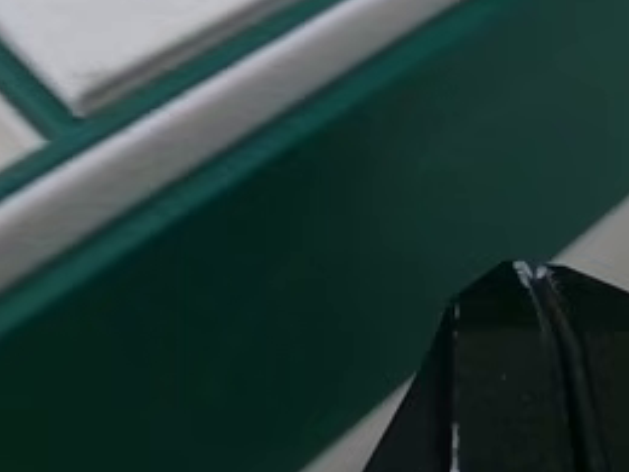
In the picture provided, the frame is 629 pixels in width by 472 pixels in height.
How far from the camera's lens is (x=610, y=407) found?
0.065 meters

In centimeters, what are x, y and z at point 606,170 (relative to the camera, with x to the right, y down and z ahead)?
(4.3, -1.0, 13.7)

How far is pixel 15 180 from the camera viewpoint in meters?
0.082

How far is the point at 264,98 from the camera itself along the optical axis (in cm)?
9.0

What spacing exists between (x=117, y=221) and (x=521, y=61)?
0.050 meters

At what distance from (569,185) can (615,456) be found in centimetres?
7.5

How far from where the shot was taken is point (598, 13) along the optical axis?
11.3cm

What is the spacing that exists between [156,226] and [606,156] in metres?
0.075

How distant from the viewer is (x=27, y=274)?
0.272 ft

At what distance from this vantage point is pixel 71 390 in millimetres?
89

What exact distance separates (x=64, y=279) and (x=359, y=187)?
3.2 centimetres

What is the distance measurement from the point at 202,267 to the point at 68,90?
20 millimetres

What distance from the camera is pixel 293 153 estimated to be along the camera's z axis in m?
0.091

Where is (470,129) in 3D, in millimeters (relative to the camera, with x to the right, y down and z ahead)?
(18, -12, 109)

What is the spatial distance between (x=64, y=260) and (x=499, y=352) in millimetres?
38

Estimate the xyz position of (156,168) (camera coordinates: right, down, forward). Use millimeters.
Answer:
(-14, -6, 87)

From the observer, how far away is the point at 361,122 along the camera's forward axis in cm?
9.5

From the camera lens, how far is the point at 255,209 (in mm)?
92
